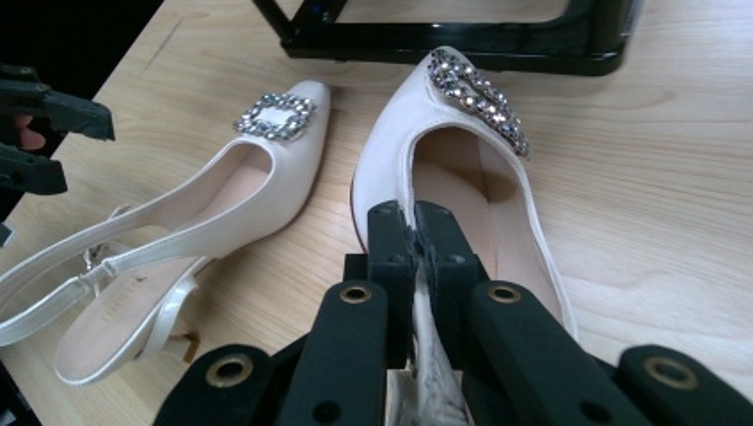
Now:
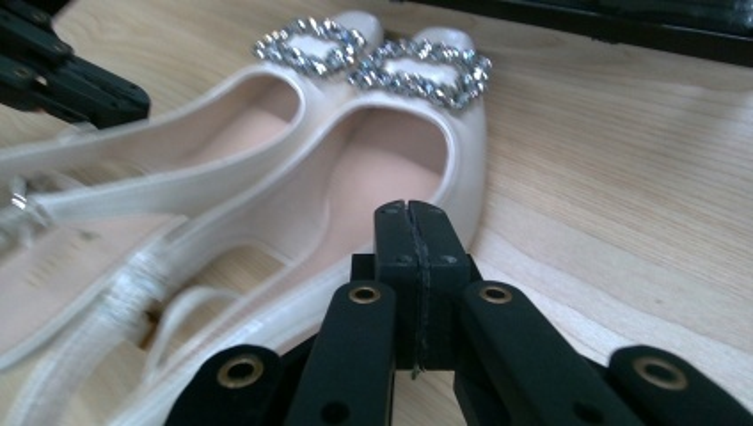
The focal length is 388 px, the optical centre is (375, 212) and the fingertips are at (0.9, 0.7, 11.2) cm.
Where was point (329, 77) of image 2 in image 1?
[290, 137]
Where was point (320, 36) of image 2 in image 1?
[281, 107]
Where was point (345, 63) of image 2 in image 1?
[299, 124]
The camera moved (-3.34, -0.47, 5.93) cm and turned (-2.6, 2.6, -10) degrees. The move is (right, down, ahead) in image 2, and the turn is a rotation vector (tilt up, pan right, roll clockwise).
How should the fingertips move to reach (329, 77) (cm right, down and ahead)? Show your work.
Same point in image 1: (290, 137)
Lens distortion: small
Without the rotation = (290, 137) rotated by (2.6, -2.6, 10) degrees = (287, 102)
Shift in x = 287 - 329 = -42 px
Pixels from centre = 287 - 375 = -88 px
Depth = (focal length · move right - pixels from centre · move ahead) / shift = (388 · (-3.34) - (-88) · 5.93) / (-42) = (-1295.92 - (-521.84)) / (-42) = -774.08 / (-42) = 18.4 cm
Right of the camera = (x - centre x) · depth / focal length = (329 - 375) · 18.4 / 388 = -2.2 cm
Down from the camera = (y - centre y) · depth / focal length = (77 - 212) · 18.4 / 388 = -6.4 cm
Offset = (right, down, depth) - fingertips = (-2.2, -6.4, 18.4) - (0.9, 0.7, 11.2) = (-3.1, -7.1, 7.2) cm
Between the fingers? no
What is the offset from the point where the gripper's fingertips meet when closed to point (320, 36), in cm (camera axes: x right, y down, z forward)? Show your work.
Same point in image 1: (281, 107)
Lens distortion: small
Without the rotation = (281, 107) rotated by (2.6, -2.6, 10) degrees = (283, 70)
Shift in x = 283 - 320 = -37 px
Pixels from centre = 283 - 375 = -92 px
Depth = (focal length · move right - pixels from centre · move ahead) / shift = (388 · (-3.34) - (-92) · 5.93) / (-37) = (-1295.92 - (-545.56)) / (-37) = -750.36 / (-37) = 20.3 cm
Right of the camera = (x - centre x) · depth / focal length = (320 - 375) · 20.3 / 388 = -2.9 cm
Down from the camera = (y - centre y) · depth / focal length = (36 - 212) · 20.3 / 388 = -9.2 cm
Offset = (right, down, depth) - fingertips = (-2.9, -9.2, 20.3) - (0.9, 0.7, 11.2) = (-3.8, -9.9, 9.1) cm
Between the fingers? no
